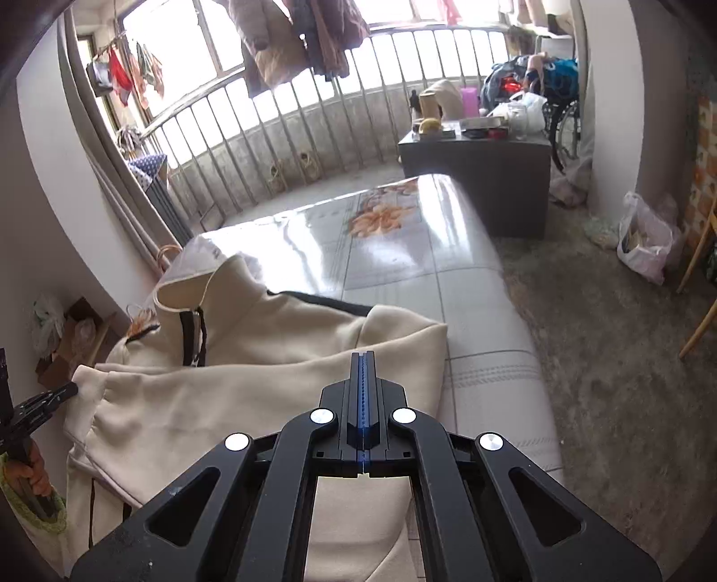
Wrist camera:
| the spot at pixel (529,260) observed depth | 860 millimetres |
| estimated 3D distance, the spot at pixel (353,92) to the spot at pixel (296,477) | 2050 millimetres |
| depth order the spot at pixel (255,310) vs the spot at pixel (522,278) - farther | the spot at pixel (522,278) |
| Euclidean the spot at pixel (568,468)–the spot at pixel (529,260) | 701 millimetres |
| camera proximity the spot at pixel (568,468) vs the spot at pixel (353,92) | the spot at pixel (568,468) |
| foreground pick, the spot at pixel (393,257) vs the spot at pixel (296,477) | the spot at pixel (296,477) |
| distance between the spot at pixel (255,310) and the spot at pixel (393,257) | 154 millimetres |
